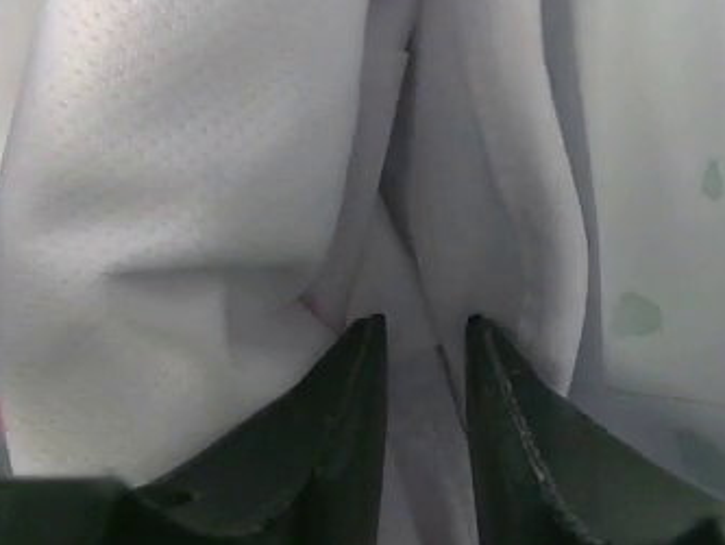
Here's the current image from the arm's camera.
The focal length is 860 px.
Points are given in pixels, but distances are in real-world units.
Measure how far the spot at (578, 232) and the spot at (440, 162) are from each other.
2.3 centimetres
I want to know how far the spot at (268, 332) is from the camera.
10.6 centimetres
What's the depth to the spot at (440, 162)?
12.6 centimetres
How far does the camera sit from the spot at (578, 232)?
12.0 centimetres
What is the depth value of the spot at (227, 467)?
8.5 centimetres
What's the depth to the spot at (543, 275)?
12.4 centimetres
